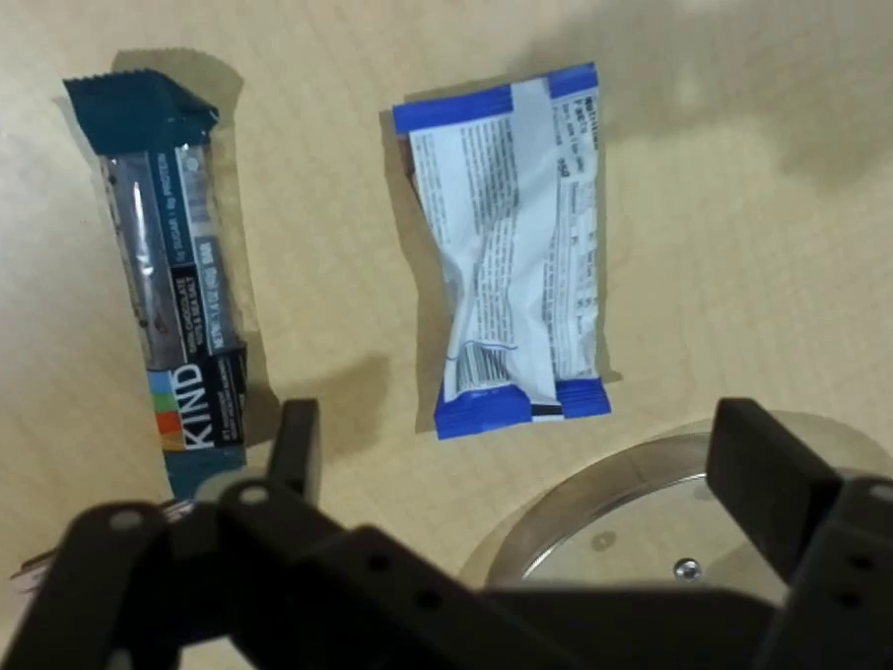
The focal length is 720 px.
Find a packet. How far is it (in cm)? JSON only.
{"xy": [500, 144], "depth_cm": 24.5}
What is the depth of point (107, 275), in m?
0.272
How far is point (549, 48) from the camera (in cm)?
24.7
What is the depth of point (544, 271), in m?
0.269
